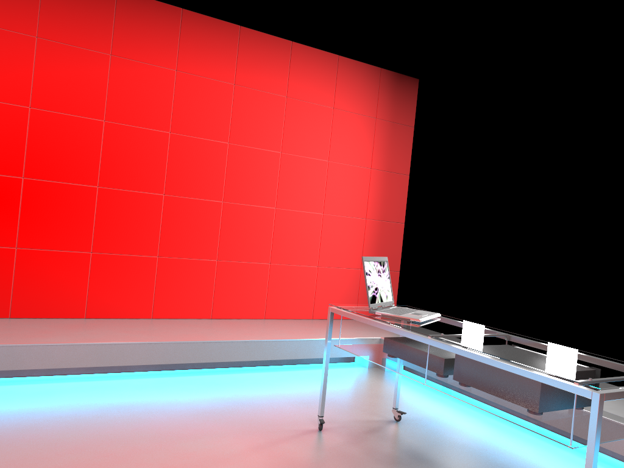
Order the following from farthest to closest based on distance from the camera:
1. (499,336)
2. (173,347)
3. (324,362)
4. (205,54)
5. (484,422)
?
(205,54)
(173,347)
(484,422)
(324,362)
(499,336)

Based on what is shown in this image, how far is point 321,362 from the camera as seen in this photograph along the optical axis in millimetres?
4454

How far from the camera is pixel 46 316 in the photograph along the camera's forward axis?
3.95 m

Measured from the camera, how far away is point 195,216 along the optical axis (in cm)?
446

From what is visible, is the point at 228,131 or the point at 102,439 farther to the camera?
the point at 228,131

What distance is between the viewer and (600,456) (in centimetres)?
297

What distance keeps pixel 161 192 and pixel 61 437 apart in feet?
7.22

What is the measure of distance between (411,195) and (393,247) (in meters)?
0.57

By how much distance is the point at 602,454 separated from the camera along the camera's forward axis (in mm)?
3005

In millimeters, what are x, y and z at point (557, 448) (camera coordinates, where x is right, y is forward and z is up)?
(1378, 3029, -1204)

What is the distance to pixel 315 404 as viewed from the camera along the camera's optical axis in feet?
11.1

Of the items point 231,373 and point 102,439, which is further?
point 231,373

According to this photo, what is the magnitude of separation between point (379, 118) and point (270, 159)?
1.29m

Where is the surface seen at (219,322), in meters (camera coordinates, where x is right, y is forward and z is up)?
(-0.76, 4.47, -0.73)

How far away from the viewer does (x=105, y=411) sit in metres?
2.91

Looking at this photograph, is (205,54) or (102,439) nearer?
(102,439)

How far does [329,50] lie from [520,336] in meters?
3.45

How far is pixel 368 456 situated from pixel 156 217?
8.38 ft

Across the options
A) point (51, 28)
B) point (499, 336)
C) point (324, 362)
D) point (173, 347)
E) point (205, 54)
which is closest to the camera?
point (499, 336)

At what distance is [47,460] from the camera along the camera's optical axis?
2.29m

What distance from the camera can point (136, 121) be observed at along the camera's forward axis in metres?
4.19

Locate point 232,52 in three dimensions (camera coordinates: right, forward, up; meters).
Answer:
(-0.67, 4.55, 1.53)

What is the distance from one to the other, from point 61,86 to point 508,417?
364 cm
